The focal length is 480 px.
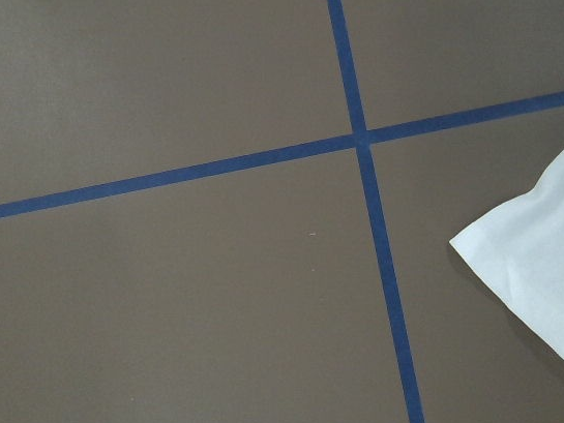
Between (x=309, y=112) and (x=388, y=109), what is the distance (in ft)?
0.181

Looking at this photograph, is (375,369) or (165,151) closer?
(375,369)

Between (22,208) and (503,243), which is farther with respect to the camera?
(22,208)

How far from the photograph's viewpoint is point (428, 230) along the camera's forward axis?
0.331 metres

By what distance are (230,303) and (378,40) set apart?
8.44 inches

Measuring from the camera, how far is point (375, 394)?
324 millimetres

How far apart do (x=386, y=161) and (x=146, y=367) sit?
224 millimetres

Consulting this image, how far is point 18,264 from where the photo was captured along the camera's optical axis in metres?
0.357

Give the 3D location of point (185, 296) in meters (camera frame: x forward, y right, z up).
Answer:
(0.343, -0.069, -0.061)

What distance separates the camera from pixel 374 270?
13.05 inches

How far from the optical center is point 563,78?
33.1 centimetres

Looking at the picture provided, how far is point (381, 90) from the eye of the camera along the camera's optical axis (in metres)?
0.343

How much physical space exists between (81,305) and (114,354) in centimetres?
4.3

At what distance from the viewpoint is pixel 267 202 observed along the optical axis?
34.3 centimetres

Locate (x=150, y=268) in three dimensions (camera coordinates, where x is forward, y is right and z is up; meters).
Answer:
(0.347, -0.095, -0.041)

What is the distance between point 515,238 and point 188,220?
0.737 feet

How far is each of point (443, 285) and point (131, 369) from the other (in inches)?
8.92

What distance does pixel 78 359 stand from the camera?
13.63 inches

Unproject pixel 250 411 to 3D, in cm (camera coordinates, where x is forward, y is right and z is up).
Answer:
(33.1, -2.2, -13.9)

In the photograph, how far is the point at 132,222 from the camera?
35.2 centimetres
